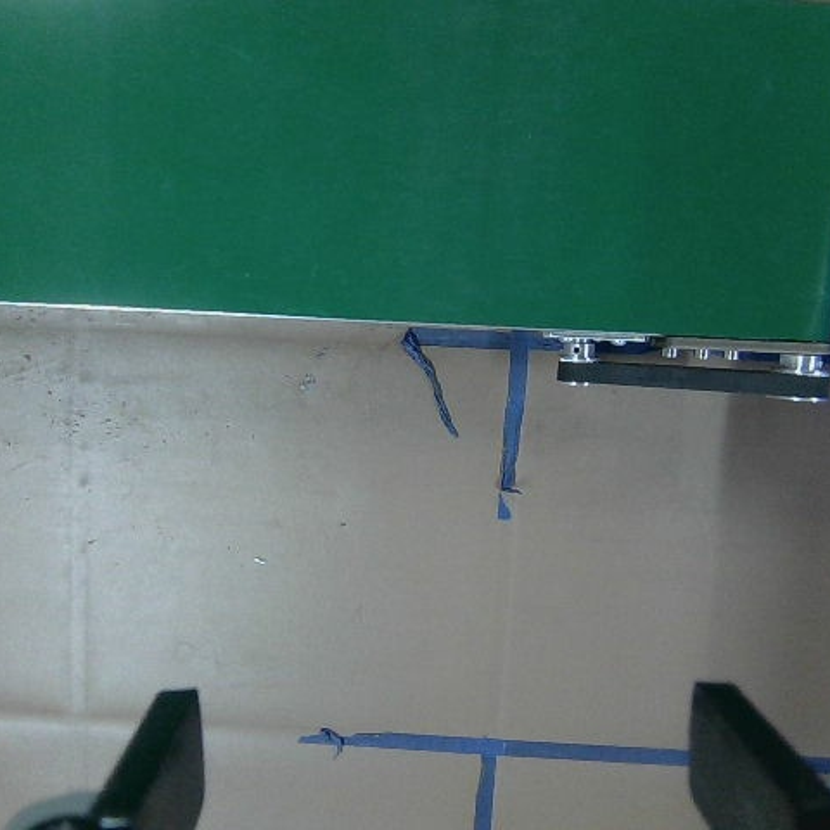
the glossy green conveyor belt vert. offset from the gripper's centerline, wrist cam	148 mm up
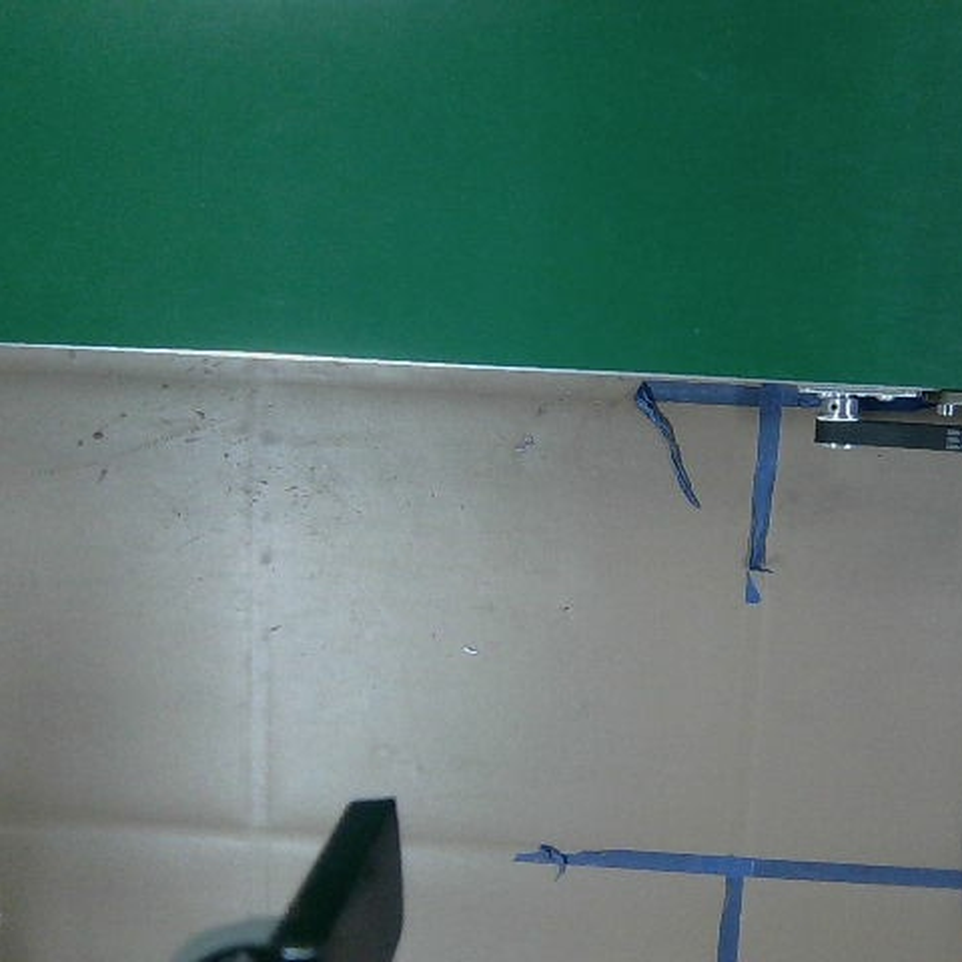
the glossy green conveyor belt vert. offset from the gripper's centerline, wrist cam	148 mm up
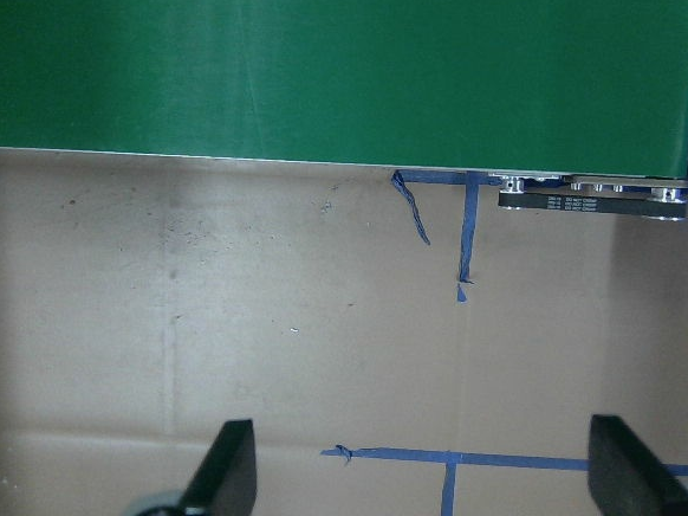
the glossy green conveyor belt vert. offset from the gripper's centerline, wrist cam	148 mm up
